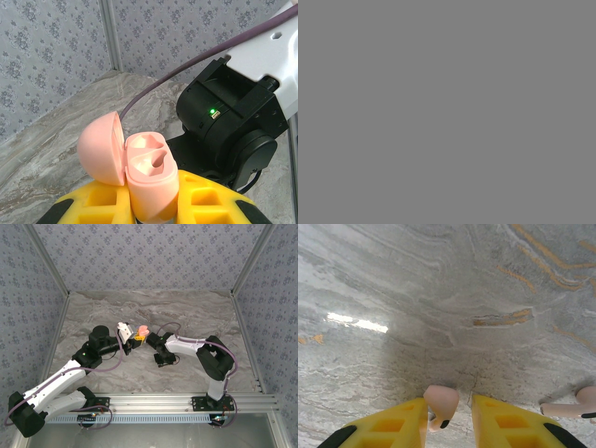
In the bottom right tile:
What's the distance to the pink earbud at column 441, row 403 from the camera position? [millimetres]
The pink earbud at column 441, row 403 sits about 85 mm away.

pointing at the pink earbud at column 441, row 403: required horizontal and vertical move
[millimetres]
The offset is 4 mm to the left and 7 mm up.

